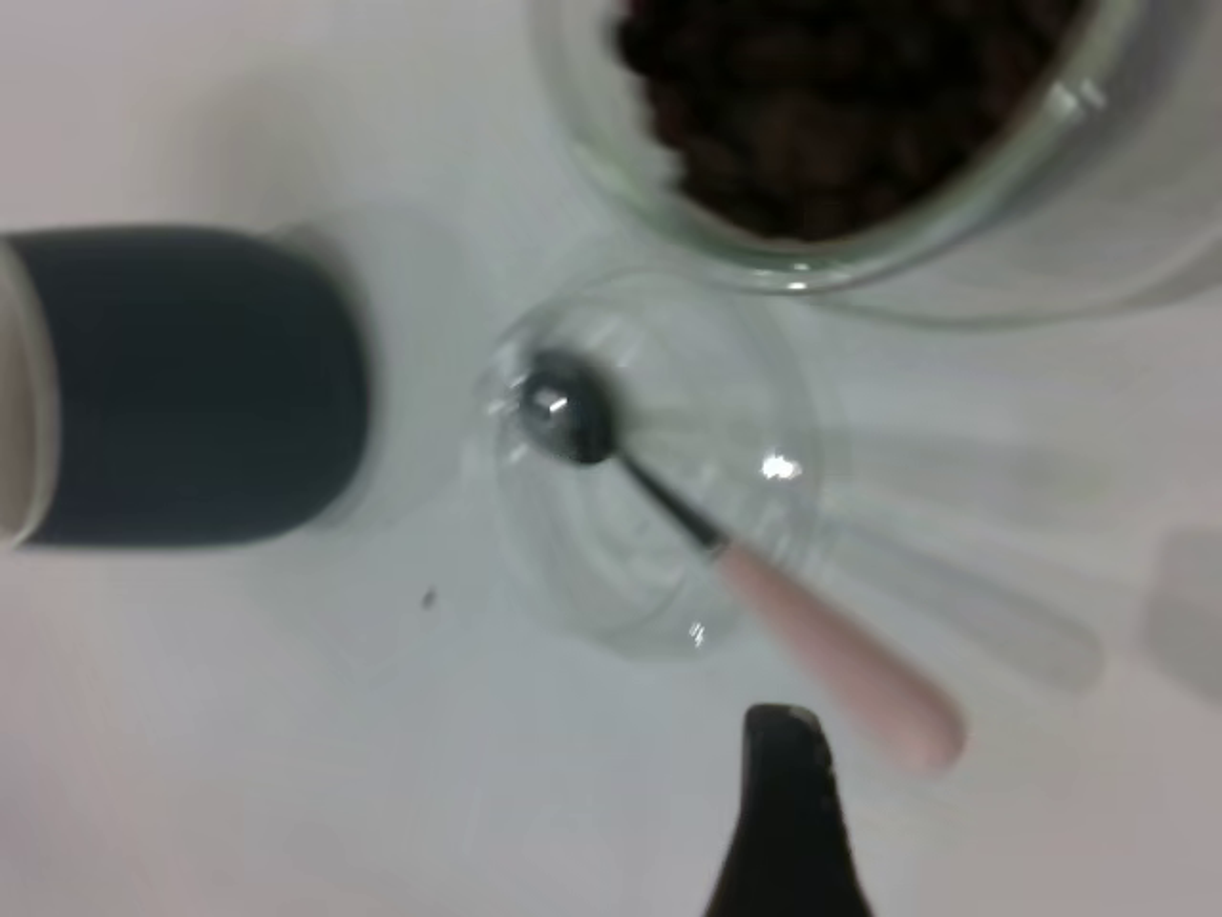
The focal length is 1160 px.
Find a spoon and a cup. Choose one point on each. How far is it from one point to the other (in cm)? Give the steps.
Spoon: at (566, 405), depth ~ 27.6 cm
Cup: at (184, 386), depth ~ 28.5 cm
Gap in the image plane ~ 9.3 cm
Depth gap = 28.5 - 27.6 = 0.9 cm
Total distance = sqrt(gap in the image plane**2 + depth gap**2) = sqrt(9.3**2 + 0.9**2) = 9.3 cm
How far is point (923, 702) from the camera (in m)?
0.181
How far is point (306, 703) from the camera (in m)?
0.374
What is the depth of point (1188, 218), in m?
0.178
